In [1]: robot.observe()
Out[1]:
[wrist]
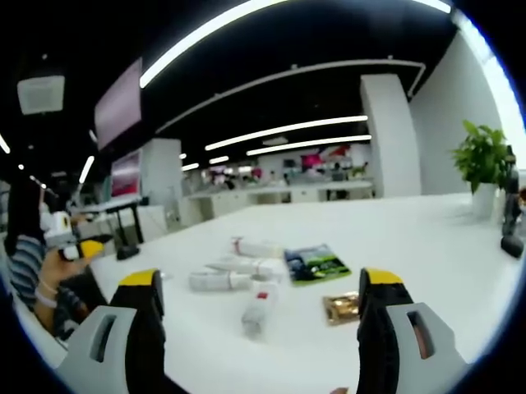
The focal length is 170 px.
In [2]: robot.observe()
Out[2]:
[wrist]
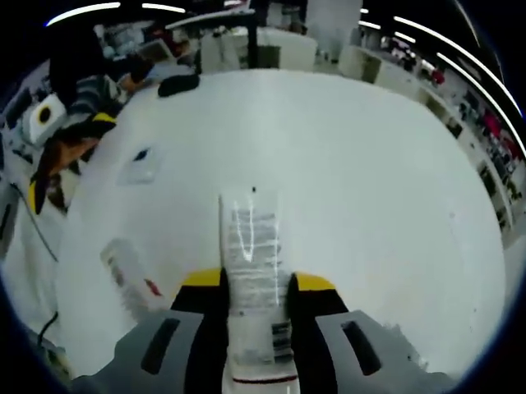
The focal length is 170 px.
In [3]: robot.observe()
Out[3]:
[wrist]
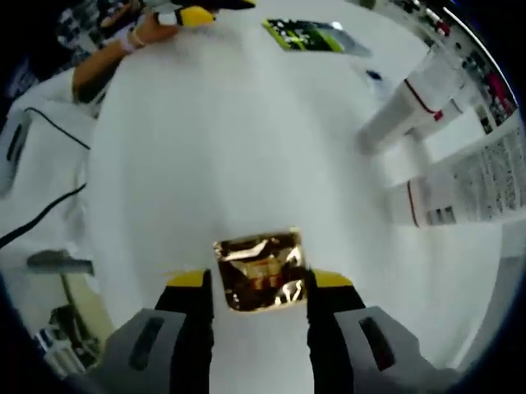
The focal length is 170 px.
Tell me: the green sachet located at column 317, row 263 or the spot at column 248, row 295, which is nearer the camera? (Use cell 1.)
spot at column 248, row 295
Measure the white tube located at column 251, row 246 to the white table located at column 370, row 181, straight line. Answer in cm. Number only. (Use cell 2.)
15
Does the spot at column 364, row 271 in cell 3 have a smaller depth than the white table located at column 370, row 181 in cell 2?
Yes.
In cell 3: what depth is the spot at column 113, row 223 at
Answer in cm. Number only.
13
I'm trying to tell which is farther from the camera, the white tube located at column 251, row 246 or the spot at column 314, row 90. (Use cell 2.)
spot at column 314, row 90
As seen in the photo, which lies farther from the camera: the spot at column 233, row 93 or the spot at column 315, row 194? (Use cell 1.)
spot at column 233, row 93
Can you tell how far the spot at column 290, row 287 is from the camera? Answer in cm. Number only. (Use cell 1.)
27
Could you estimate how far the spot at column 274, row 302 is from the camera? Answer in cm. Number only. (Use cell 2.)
11
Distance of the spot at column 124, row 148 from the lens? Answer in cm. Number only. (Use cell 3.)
14
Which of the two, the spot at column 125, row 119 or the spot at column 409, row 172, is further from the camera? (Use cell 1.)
spot at column 409, row 172
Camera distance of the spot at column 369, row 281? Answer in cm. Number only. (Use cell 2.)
12
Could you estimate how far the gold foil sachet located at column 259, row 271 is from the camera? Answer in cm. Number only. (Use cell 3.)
12
